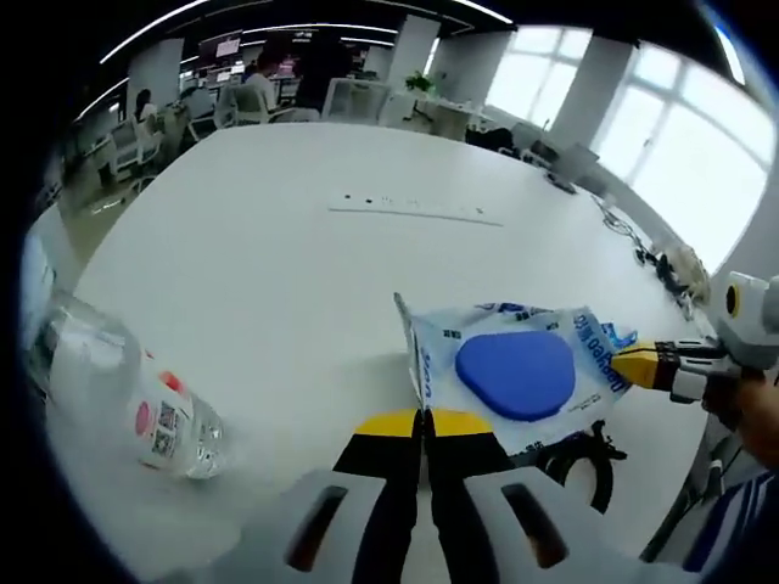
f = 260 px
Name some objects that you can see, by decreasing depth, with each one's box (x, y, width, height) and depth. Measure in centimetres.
green potted plant: [405, 71, 28, 23], 242.5 cm
white office chair: [323, 78, 69, 47], 126.7 cm

